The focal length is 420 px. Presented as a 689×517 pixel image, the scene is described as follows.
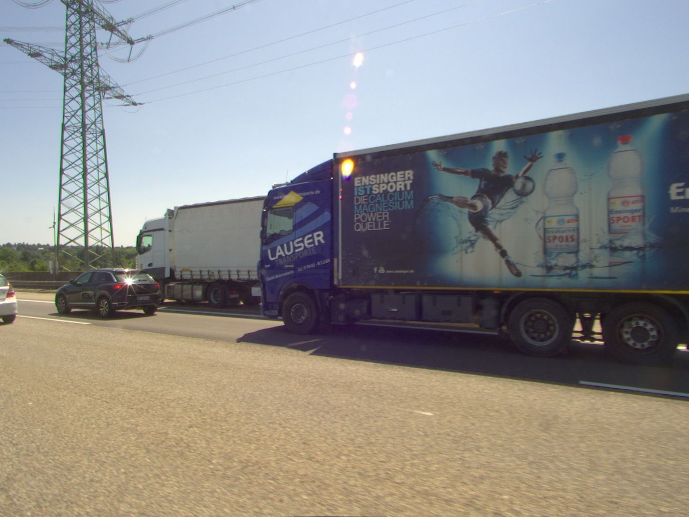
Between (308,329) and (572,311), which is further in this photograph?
(308,329)

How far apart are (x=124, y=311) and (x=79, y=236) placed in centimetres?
6700

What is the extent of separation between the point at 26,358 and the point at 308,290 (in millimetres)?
5800

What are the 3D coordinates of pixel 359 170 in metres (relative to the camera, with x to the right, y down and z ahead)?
(0.30, -1.81, 9.09)

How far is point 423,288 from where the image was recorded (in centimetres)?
830

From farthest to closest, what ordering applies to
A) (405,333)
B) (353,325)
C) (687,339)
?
(353,325) → (405,333) → (687,339)

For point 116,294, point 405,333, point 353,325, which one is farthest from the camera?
point 116,294

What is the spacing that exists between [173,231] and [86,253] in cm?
7194

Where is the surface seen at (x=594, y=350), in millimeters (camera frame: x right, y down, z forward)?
(4714, 1664, 8132)

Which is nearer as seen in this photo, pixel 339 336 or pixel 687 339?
pixel 687 339

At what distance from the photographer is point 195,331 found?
32.8 ft

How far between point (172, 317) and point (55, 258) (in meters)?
24.1

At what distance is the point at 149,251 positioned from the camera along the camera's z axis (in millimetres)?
18368

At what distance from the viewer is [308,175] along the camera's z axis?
10.1 metres

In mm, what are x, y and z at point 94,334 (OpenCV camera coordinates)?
(-5950, 1725, 9807)

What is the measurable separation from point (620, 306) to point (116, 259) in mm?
82653

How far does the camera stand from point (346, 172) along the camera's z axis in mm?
9220

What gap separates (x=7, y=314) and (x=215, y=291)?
661cm

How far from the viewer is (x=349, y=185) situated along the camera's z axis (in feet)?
30.1

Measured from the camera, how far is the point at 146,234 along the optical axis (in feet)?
59.7

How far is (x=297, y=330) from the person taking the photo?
32.0 ft

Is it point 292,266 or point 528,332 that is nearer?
point 528,332

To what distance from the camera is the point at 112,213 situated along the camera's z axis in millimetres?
75377
